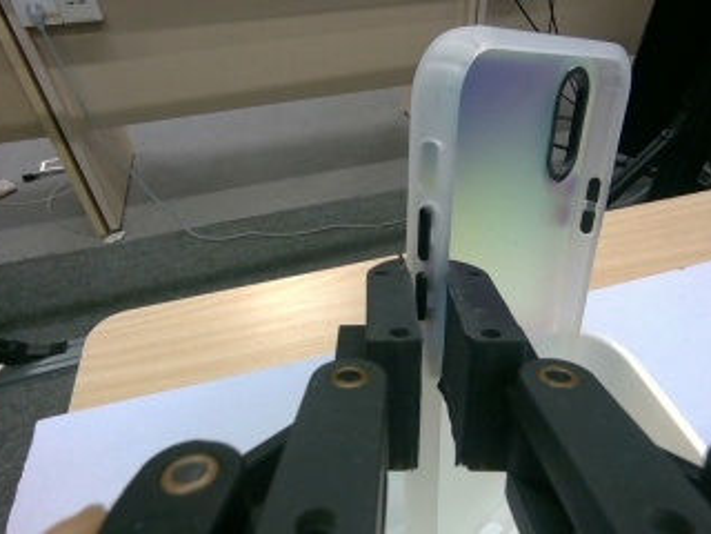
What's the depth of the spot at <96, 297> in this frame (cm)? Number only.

133.5

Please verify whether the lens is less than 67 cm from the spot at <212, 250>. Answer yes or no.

No

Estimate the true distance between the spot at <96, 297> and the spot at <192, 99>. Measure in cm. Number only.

60.5

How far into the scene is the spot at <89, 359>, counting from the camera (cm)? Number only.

32.3

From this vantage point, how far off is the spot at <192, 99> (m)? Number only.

1.390

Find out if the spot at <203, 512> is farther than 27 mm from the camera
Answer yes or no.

Yes

